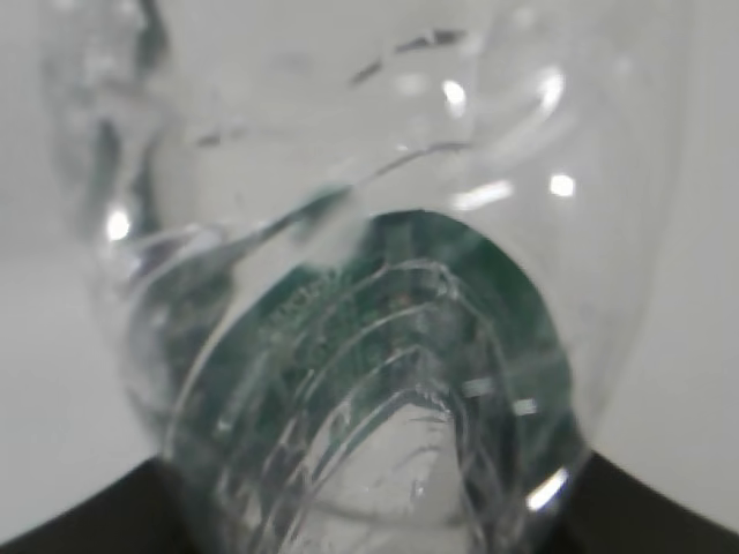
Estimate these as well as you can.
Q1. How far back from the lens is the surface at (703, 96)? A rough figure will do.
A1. 30 cm, roughly.

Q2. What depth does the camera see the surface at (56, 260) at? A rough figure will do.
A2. Maybe 22 cm.

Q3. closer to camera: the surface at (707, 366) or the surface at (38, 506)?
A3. I'd say the surface at (38, 506).

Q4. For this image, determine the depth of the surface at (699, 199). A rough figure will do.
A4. It's about 30 cm away.

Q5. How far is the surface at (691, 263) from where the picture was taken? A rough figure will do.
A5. The depth is 29 cm.

